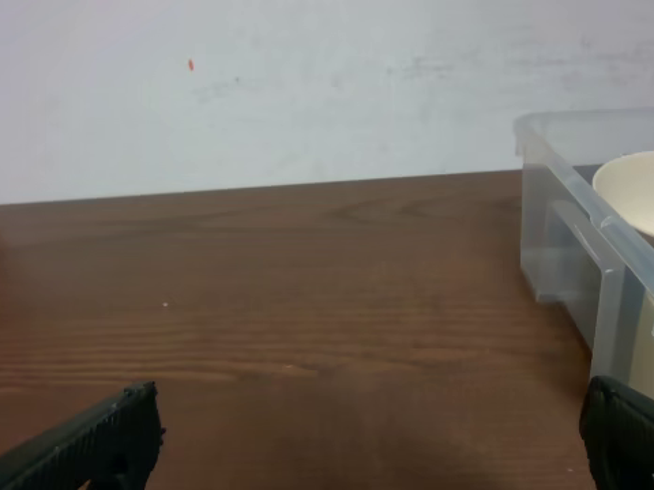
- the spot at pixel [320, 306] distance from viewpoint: 15.4 inches.
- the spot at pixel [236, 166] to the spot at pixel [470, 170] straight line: 12.6 inches.
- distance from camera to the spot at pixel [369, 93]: 21.6 inches.
